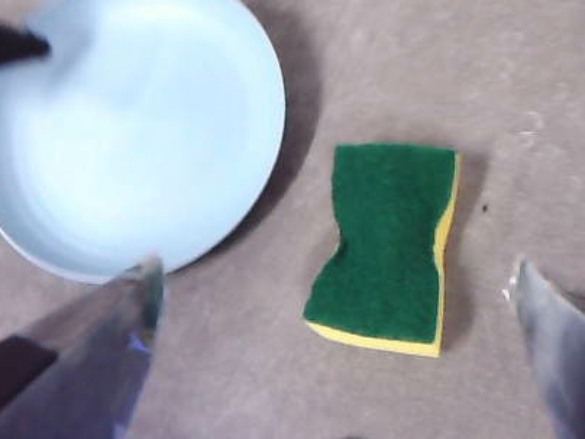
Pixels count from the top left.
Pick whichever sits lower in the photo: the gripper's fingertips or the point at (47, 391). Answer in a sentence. In the photo, the point at (47, 391) appears lower than the gripper's fingertips.
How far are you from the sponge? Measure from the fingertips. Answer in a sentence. The distance from the fingertips to the sponge is 186 millimetres.
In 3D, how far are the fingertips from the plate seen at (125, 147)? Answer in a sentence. The separation between the fingertips and the plate measures 340 millimetres.
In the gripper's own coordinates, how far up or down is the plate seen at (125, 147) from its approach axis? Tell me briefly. Go 86 millimetres down.
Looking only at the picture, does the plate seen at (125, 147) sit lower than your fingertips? No.
